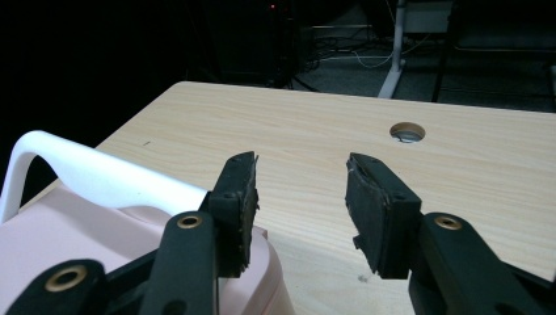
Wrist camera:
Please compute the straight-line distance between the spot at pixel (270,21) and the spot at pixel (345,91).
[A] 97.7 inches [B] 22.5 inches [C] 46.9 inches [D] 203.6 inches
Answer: [B] 22.5 inches
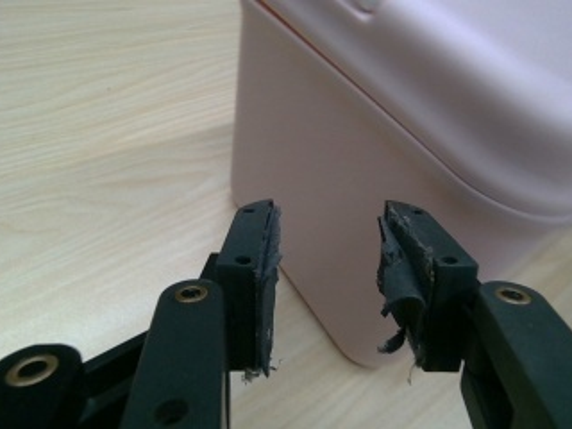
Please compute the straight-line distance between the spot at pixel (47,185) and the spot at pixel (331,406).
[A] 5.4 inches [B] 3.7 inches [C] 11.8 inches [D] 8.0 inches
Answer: [D] 8.0 inches
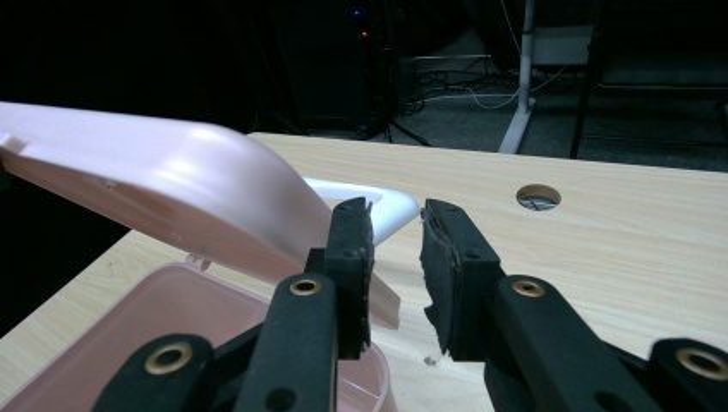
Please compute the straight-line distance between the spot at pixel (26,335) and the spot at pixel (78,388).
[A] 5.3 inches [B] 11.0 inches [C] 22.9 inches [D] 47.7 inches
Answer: [B] 11.0 inches
